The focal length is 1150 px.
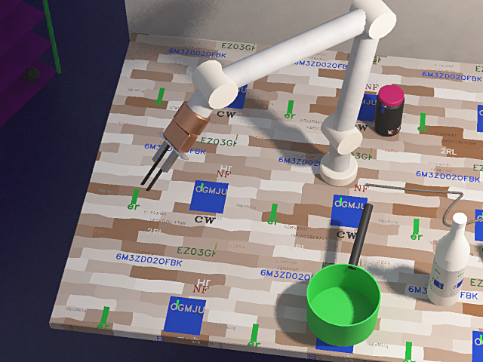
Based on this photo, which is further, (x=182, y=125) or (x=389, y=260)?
(x=389, y=260)

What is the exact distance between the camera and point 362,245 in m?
2.706

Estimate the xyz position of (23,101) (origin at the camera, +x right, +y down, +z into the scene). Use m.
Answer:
(-0.798, -0.291, 4.186)

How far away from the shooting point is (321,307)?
106.71 inches

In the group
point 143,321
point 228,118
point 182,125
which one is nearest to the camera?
point 182,125

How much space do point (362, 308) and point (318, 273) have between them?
14.5cm

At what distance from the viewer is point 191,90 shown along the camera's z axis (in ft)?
10.355

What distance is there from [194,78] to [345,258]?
62.2 centimetres

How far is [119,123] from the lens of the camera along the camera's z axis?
3.085m

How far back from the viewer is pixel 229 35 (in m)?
3.251

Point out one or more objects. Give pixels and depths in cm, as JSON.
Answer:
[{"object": "jar", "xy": [389, 110], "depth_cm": 295.3}]

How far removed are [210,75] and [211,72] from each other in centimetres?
1.0

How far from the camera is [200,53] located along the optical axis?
3.242 metres

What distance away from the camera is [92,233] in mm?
2859

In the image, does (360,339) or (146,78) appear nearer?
(360,339)

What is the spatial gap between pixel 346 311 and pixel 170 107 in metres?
0.789

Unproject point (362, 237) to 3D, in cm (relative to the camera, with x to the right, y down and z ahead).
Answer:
(28.6, 13.3, 270.8)

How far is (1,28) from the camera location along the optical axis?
13.163ft
